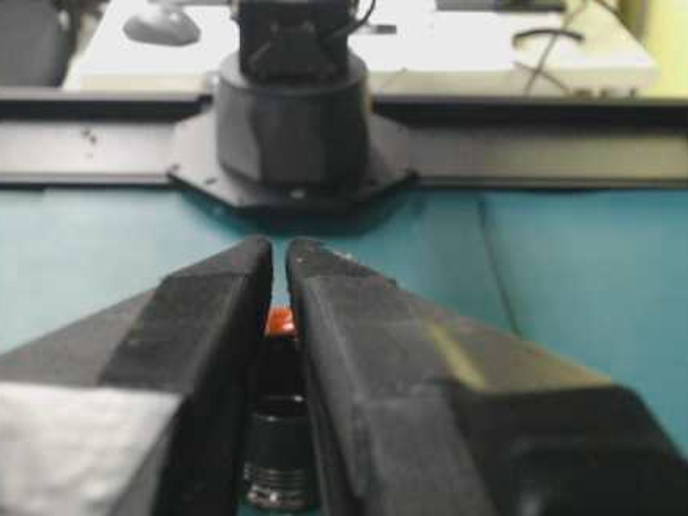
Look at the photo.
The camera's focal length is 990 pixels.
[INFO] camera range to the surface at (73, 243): 0.62 meters
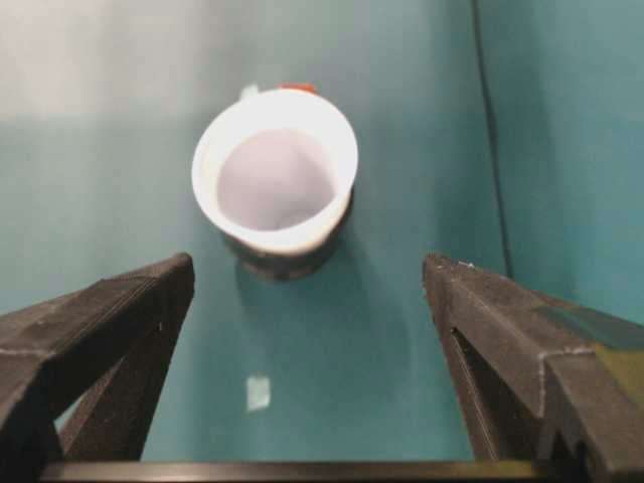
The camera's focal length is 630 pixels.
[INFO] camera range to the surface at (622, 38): 0.43 meters
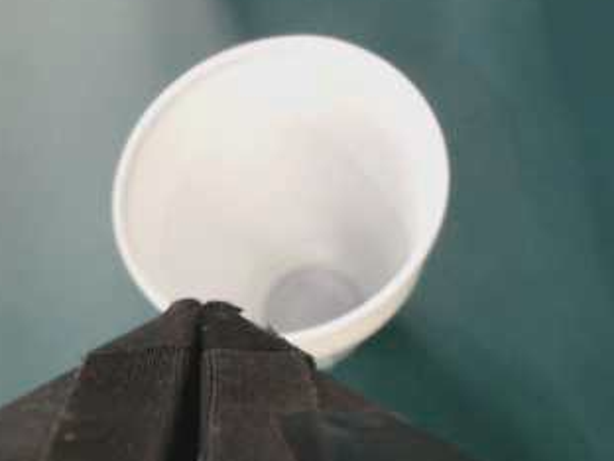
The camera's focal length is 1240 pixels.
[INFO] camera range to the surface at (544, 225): 0.35 meters
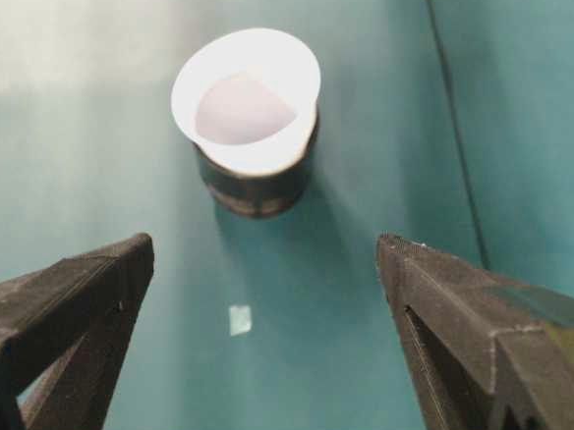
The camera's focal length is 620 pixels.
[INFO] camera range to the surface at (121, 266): 0.10 meters
